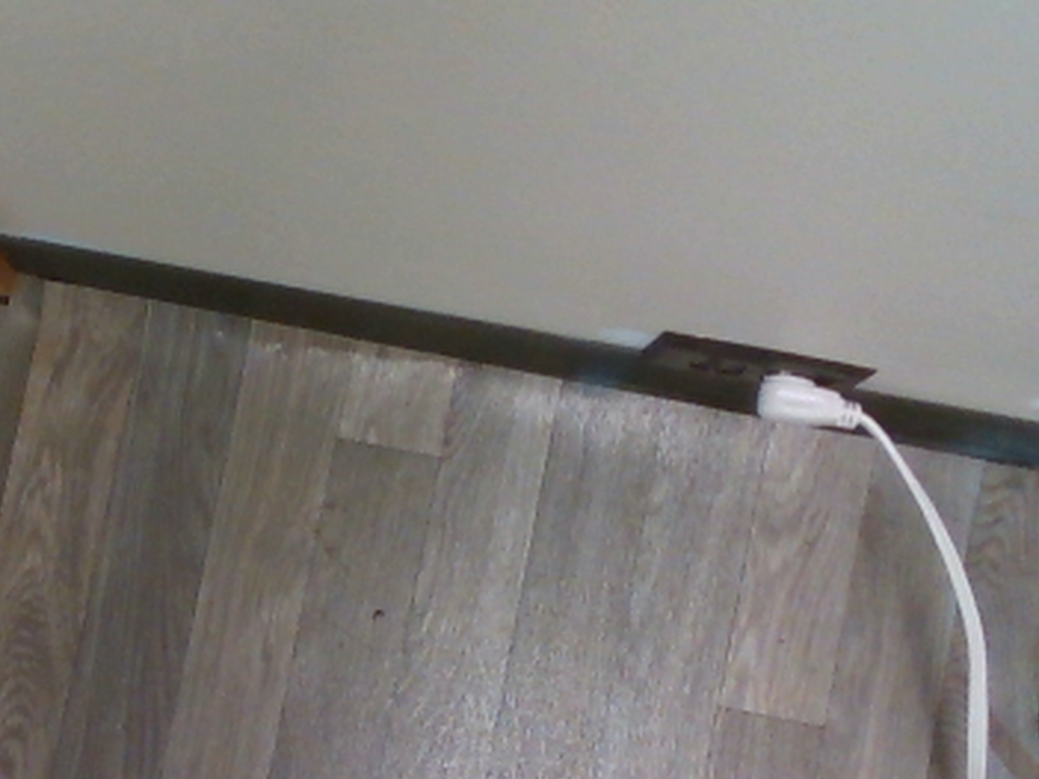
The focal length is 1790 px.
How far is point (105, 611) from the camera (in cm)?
130.4
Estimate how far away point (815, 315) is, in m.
1.04
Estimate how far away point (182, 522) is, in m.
1.31
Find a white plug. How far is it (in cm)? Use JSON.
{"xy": [794, 398], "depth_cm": 122.0}
